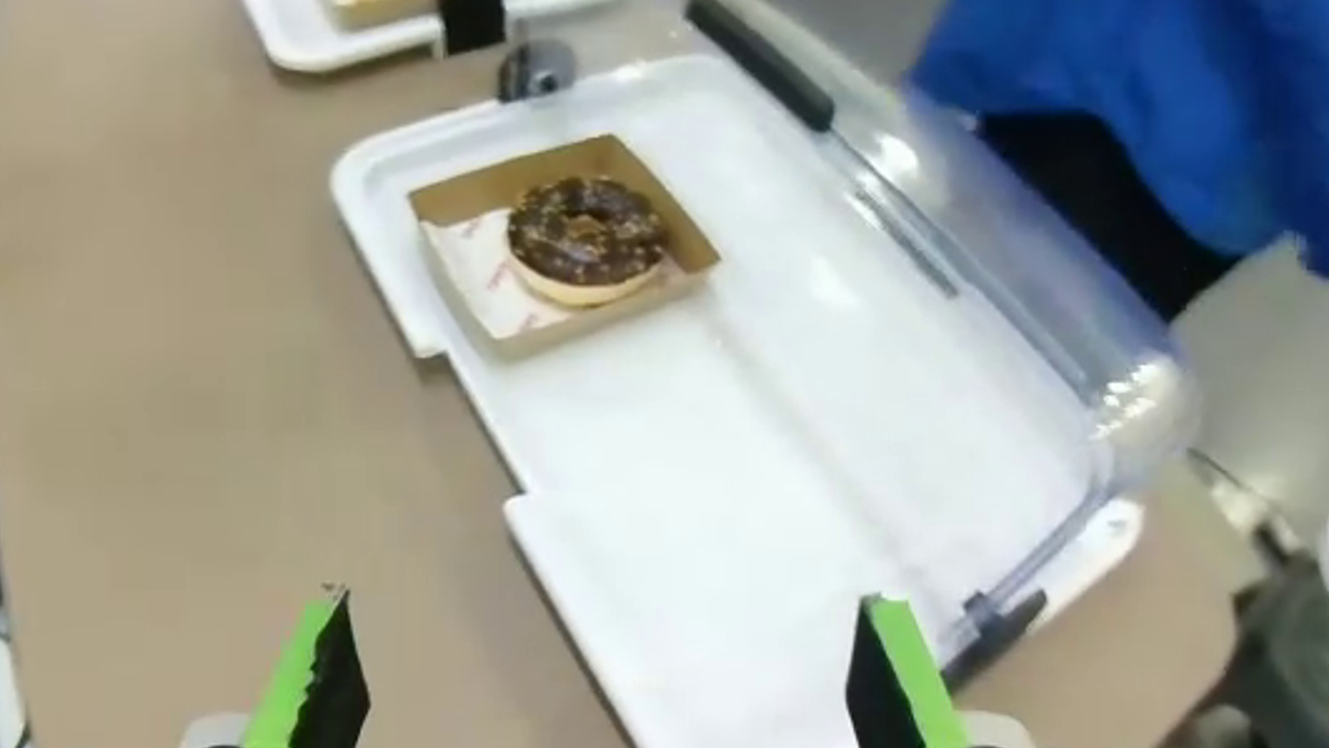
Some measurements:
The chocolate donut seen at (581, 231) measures 9.0 cm across.
